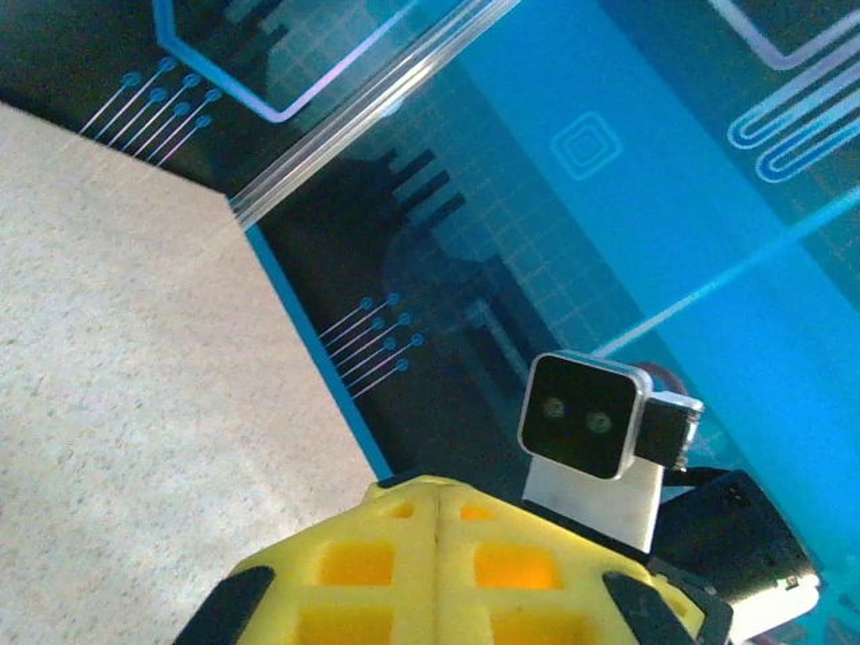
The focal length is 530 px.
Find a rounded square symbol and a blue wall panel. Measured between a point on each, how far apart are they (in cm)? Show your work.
Rounded square symbol: pixel (587, 145), depth ≈ 71.1 cm
Blue wall panel: pixel (699, 81), depth ≈ 66.7 cm
Gap in the image plane ≈ 14.9 cm
Depth gap = 71.1 - 66.7 = 4.4 cm
Distance = sqrt(gap in the image plane^2 + depth gap^2) = sqrt(14.9^2 + 4.4^2) = 15.5 cm
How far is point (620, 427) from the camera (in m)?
0.189
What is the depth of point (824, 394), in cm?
60.3
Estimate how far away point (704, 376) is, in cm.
64.6
